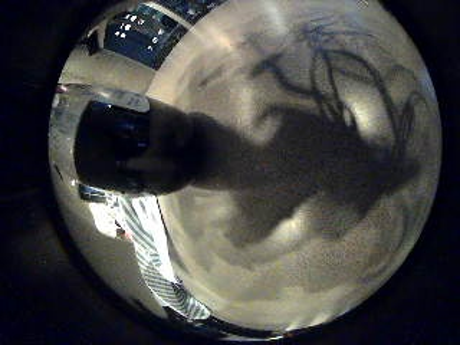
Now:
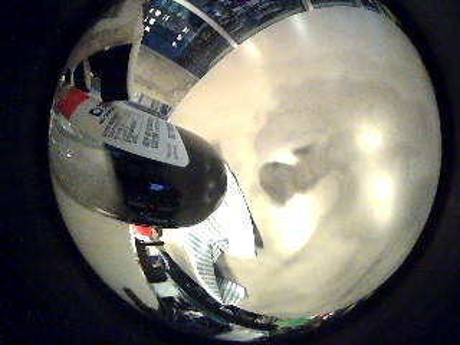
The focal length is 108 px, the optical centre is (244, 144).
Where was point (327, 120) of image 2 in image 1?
[245, 44]
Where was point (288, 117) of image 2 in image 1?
[196, 68]
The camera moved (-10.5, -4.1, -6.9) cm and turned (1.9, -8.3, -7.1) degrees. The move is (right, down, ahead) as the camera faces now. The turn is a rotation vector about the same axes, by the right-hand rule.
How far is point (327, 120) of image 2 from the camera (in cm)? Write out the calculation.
Same point in image 1: (245, 44)
Lens distortion: too large to triangulate
Estimated depth ≈ 13.8 cm
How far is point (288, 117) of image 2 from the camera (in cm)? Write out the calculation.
Same point in image 1: (196, 68)
Lens distortion: too large to triangulate
Estimated depth ≈ 17.9 cm
